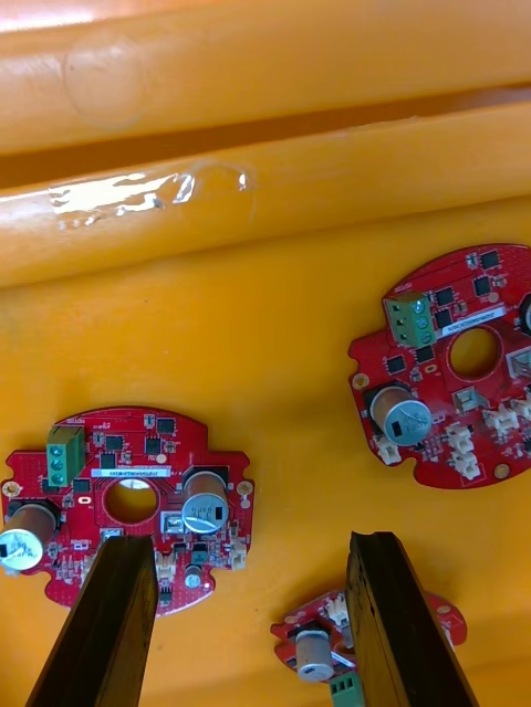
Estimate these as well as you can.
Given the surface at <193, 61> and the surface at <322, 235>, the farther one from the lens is the surface at <322, 235>.
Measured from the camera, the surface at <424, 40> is 2.5 inches away.
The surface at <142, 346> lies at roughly 5.7 inches from the camera.
